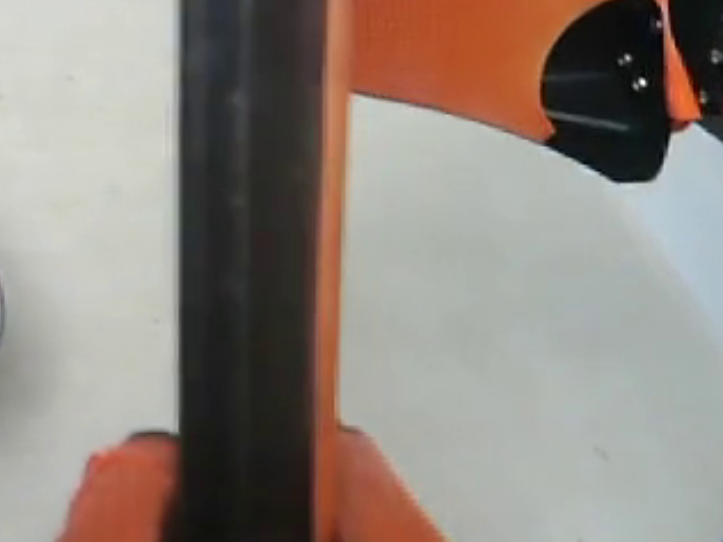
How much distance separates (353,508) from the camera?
0.097 metres

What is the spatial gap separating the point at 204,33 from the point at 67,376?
0.365m

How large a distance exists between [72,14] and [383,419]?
0.804ft

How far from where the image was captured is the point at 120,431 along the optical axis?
0.425m

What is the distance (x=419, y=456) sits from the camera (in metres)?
0.556

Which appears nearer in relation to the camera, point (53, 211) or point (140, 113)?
point (53, 211)

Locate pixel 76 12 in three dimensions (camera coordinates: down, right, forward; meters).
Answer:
(-0.125, -0.137, 0.527)

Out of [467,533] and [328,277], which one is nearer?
[328,277]

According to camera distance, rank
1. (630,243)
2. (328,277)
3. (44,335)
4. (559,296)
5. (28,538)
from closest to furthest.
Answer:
(328,277) < (28,538) < (44,335) < (559,296) < (630,243)

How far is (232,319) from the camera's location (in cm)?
7.7

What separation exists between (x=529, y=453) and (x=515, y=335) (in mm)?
81

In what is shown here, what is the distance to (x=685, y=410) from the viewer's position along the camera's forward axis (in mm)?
803

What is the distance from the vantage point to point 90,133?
0.493 metres

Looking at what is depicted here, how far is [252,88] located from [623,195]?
2.871 ft

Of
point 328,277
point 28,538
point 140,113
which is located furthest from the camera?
point 140,113

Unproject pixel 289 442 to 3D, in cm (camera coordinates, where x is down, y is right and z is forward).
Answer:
(1.2, -0.5, 7.9)

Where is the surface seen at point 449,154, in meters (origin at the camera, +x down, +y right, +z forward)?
(-0.076, 0.057, 0.740)

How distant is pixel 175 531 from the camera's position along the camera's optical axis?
9.4cm

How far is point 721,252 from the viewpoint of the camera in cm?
102.4

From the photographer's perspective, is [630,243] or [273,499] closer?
[273,499]

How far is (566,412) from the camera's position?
682 millimetres

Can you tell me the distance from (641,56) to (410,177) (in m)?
0.476

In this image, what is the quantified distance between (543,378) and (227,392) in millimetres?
618
